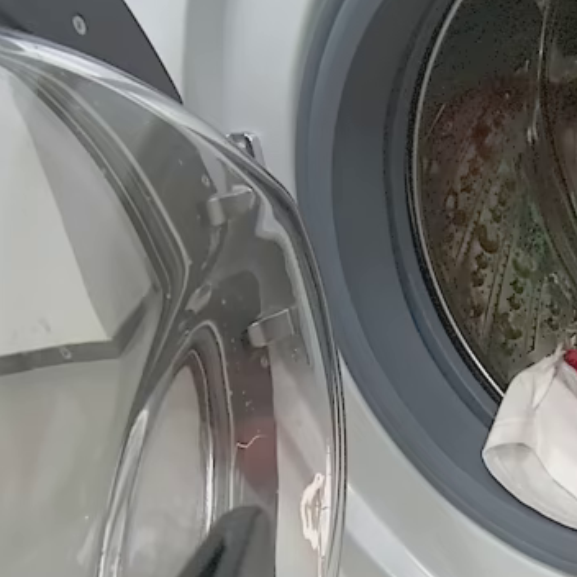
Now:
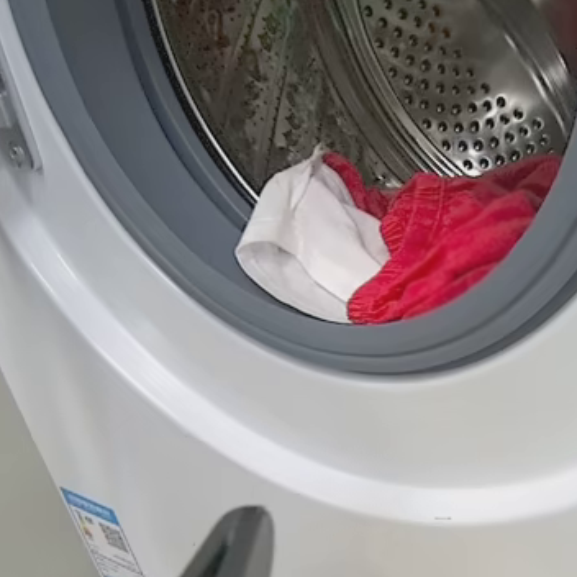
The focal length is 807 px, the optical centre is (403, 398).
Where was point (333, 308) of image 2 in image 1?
[573, 513]
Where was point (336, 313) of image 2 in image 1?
[576, 520]
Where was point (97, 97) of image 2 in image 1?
[366, 303]
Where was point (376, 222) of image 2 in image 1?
out of view
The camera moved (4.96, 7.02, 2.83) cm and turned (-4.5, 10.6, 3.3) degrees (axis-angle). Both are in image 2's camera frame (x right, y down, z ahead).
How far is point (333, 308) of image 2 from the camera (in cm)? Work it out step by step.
In image 1: (573, 513)
Lens distortion: small
With the camera's turn undone = (573, 513) rotated by (4.5, -10.6, -3.3) degrees = (425, 442)
Disparity in y = 442 - 308 = 134 px
Pixels from centre = 442 - 398 = 44 px
Depth = (focal length * move down - pixels from centre * move ahead) / disparity = (807 * 7.02 - 44 * 2.83) / 134 = (5665.14 - 124.52) / 134 = 5540.62 / 134 = 41.3 cm
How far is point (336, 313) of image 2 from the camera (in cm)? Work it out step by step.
In image 1: (576, 520)
Lens distortion: small
With the camera's turn undone = (576, 520) rotated by (4.5, -10.6, -3.3) degrees = (428, 448)
Disparity in y = 448 - 313 = 135 px
Pixels from centre = 448 - 398 = 50 px
Depth = (focal length * move down - pixels from centre * move ahead) / disparity = (807 * 7.02 - 50 * 2.83) / 135 = (5665.14 - 141.5) / 135 = 5523.64 / 135 = 40.9 cm
